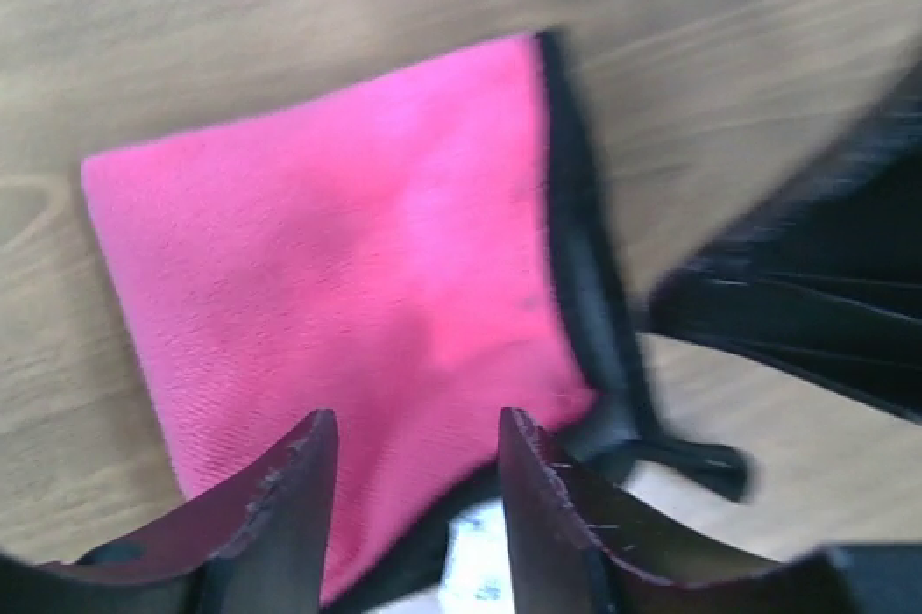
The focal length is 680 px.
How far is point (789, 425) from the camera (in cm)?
24.7
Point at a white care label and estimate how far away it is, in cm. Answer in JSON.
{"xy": [477, 595], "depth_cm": 21.0}
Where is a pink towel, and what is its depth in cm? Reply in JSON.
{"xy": [337, 251], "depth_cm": 20.9}
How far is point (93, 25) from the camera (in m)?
0.203
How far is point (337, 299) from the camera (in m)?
0.208
